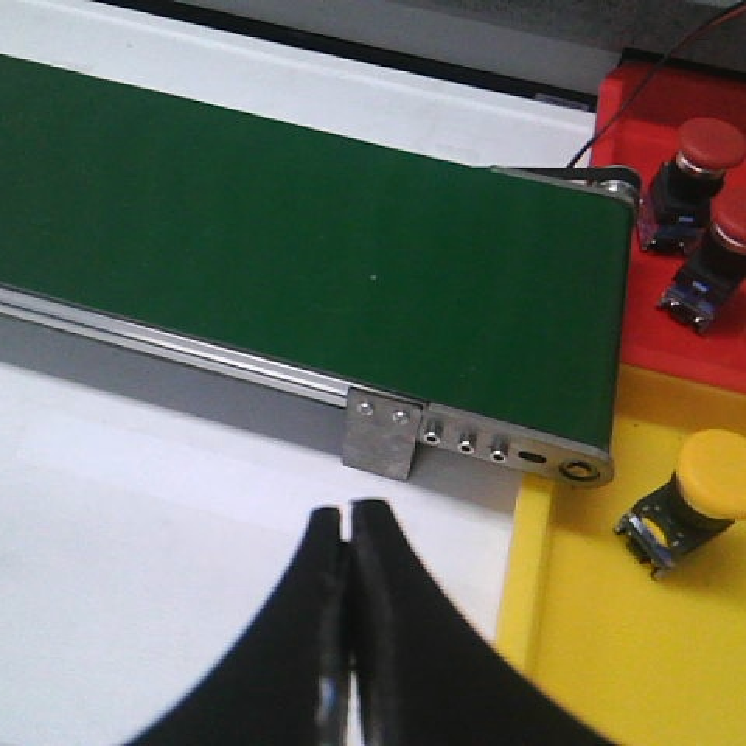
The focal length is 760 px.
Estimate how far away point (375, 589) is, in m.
0.087
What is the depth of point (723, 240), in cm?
38.6
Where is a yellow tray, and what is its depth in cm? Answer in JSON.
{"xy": [723, 651], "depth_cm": 33.4}
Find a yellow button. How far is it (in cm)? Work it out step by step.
Location: (726, 481)
Edges: (725, 431), (725, 518)
Size in pixels = 518 - 431 = 87 px
Actual size ≈ 3.5 cm
Depth = focal length × actual size / size in pixels = 760 × 3.5 / 87 = 30.6 cm
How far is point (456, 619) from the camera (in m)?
0.081
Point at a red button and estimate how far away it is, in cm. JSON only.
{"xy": [712, 143], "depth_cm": 41.0}
